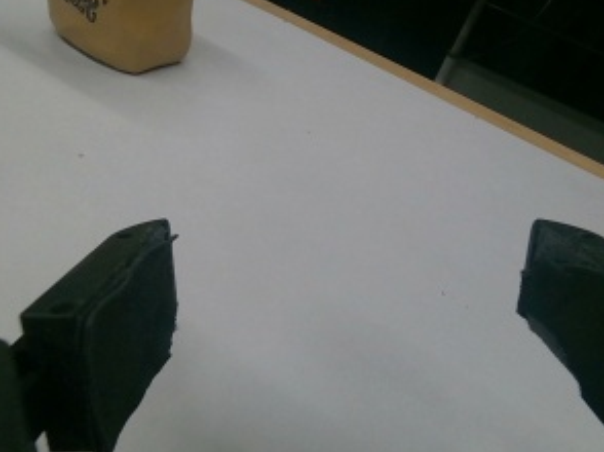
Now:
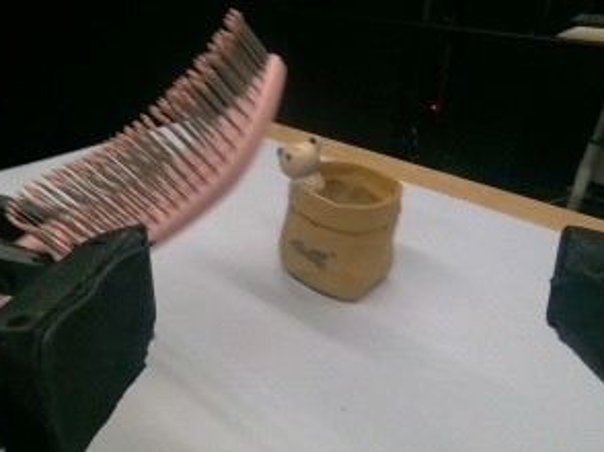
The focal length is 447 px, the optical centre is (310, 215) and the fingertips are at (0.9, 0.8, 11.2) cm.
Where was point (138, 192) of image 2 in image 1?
out of view
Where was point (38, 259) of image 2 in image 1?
out of view
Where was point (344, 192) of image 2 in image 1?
out of view
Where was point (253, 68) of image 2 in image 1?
out of view
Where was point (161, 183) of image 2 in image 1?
out of view
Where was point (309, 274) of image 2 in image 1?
[79, 31]
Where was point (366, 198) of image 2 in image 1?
out of view
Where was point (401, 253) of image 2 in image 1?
[208, 49]
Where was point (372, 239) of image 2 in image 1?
out of view
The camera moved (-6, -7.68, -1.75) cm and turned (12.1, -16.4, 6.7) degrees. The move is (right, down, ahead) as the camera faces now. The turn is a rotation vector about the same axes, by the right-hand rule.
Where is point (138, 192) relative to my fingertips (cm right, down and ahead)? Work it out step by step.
In image 1: out of view, so can't triangulate
Estimated depth: about 18.3 cm
Right of the camera = (x - centre x) * depth / focal length = (138 - 310) * 18.3 / 447 = -7.0 cm
Down from the camera = (y - centre y) * depth / focal length = (192 - 215) * 18.3 / 447 = -0.9 cm
Offset = (right, down, depth) - fingertips = (-7.0, -0.9, 18.3) - (0.9, 0.8, 11.2) = (-7.9, -1.7, 7.1) cm
Between the fingers? no
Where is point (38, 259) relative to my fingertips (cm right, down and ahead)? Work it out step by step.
In image 1: out of view, so can't triangulate
Estimated depth: about 18.1 cm
Right of the camera = (x - centre x) * depth / focal length = (38 - 310) * 18.1 / 447 = -11.0 cm
Down from the camera = (y - centre y) * depth / focal length = (259 - 215) * 18.1 / 447 = 1.8 cm
Offset = (right, down, depth) - fingertips = (-11.0, 1.8, 18.1) - (0.9, 0.8, 11.2) = (-11.9, 1.0, 6.9) cm
Between the fingers? no
